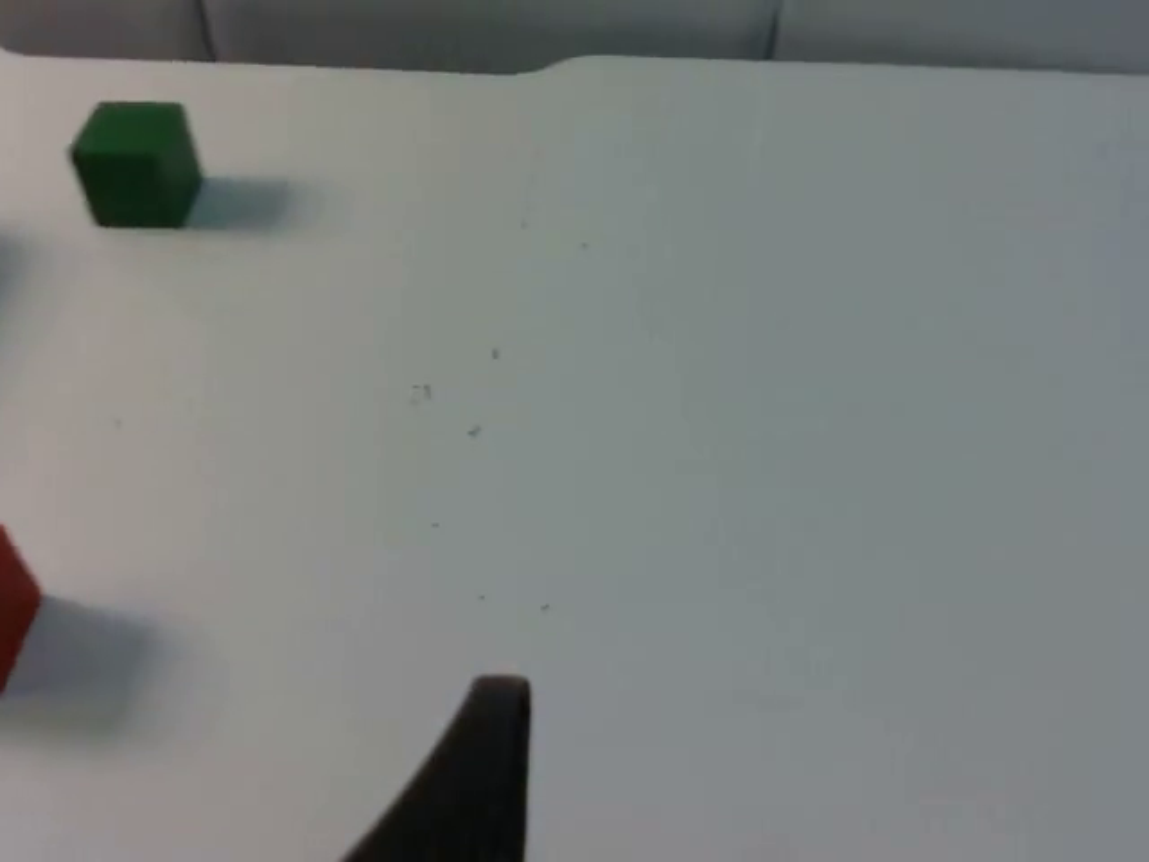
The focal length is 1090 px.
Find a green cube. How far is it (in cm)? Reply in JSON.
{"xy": [133, 162], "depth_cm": 60.4}
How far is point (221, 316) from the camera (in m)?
0.587
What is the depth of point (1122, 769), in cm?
41.8
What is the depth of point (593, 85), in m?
0.740
